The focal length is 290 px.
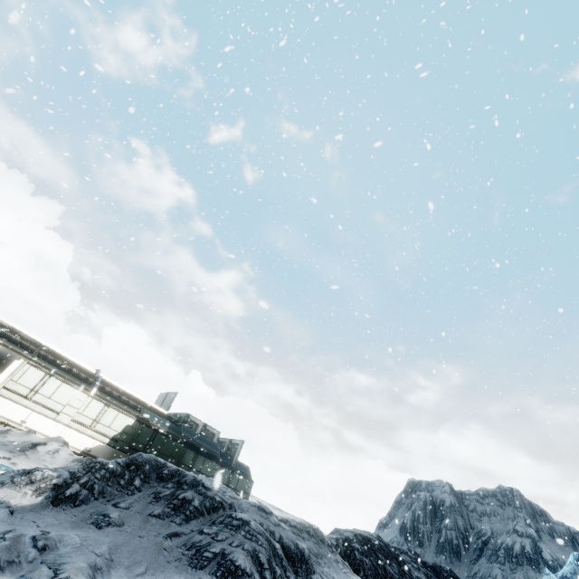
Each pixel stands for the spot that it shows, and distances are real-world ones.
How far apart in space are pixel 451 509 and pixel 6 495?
120 ft

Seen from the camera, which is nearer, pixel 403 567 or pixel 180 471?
pixel 180 471

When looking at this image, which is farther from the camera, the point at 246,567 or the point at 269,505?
the point at 269,505

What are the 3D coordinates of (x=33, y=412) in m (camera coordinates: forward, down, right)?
(15.12, 6.45, -13.35)

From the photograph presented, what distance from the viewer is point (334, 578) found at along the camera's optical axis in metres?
5.66

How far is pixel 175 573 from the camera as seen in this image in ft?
11.2

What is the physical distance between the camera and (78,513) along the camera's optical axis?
4.03 m

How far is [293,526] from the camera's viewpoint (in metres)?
6.64

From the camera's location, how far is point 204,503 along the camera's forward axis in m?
5.06

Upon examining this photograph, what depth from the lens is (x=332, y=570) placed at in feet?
20.1

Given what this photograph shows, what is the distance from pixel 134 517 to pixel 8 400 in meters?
15.9

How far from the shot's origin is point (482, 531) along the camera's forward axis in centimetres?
2648

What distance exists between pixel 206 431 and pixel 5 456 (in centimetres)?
1457

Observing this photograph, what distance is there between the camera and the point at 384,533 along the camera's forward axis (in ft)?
99.0

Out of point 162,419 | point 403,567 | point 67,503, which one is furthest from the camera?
point 162,419

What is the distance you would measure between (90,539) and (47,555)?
65 cm

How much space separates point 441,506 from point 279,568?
3380cm

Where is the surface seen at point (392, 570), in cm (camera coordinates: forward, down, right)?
(1275, 1237, 452)

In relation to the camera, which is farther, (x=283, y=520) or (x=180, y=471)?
(x=283, y=520)

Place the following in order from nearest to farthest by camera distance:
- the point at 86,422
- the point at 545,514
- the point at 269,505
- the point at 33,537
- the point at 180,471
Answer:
the point at 33,537 < the point at 180,471 < the point at 86,422 < the point at 545,514 < the point at 269,505

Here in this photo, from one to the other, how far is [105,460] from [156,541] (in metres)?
1.99

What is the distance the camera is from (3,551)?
263cm

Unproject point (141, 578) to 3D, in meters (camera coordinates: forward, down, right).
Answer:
(3.15, 3.14, -1.61)
